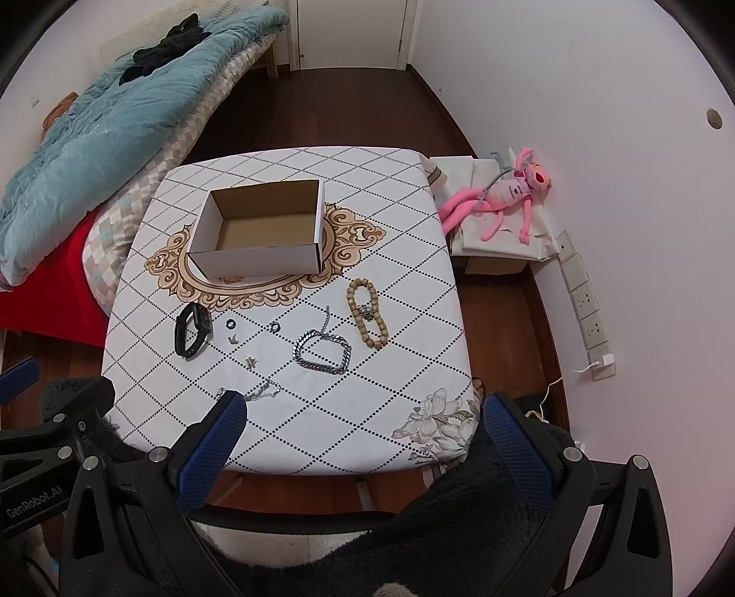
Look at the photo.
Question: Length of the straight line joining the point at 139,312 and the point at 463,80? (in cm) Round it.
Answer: About 159 cm

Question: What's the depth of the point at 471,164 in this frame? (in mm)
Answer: About 844 mm

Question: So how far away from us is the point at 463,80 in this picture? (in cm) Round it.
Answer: About 101 cm

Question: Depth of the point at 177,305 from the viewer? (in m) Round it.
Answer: About 0.35 m

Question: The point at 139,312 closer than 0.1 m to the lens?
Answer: No

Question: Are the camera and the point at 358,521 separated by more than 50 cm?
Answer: No

